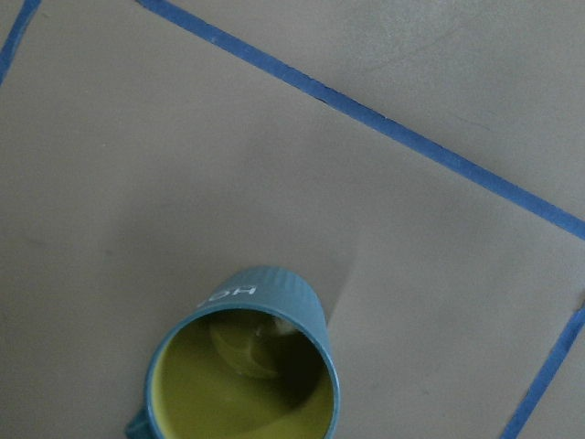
point (84,283) to point (163,93) straight line (centimetres) = 13
point (19,180) z distance from camera (centimetres) = 27
point (163,93) z-depth (centimetres) = 26
depth at point (400,345) (centimetres) = 27
point (469,144) camera depth (centimetres) = 26
point (521,187) range from camera (centimetres) = 26
